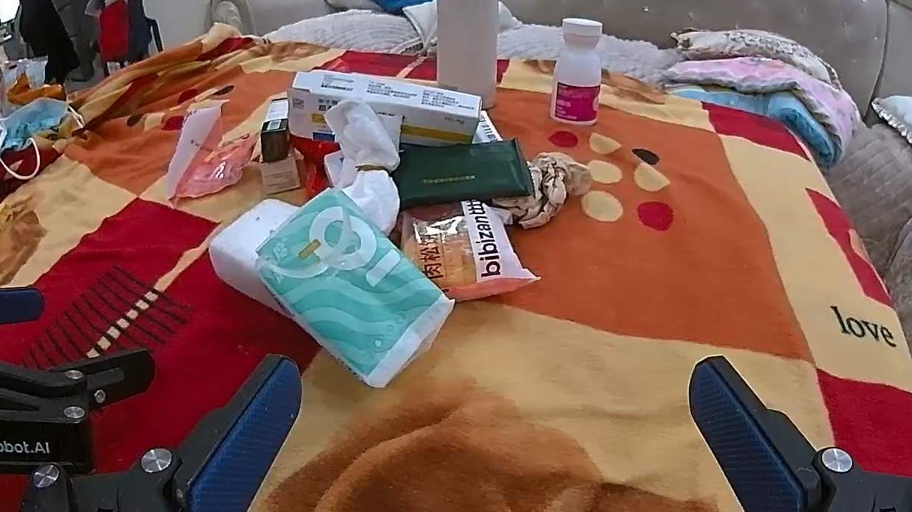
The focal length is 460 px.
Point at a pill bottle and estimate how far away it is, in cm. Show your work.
Position in the image: (578, 73)
Edge pixels: (554, 69), (601, 74)
Apparent span = √((601 - 554)² + (74 - 69)²) = 47 px
True span ≈ 4.7 cm
Distance = focal length · true span / apparent span = 460 · 4.7 / 47 = 46.0 cm
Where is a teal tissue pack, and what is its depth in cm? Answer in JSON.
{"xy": [354, 290], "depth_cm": 18.8}
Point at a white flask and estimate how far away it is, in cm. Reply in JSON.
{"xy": [466, 28], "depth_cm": 43.4}
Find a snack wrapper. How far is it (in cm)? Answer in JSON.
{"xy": [466, 249], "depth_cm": 23.8}
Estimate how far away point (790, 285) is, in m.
0.25
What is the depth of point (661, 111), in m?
0.51
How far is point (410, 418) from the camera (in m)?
0.18
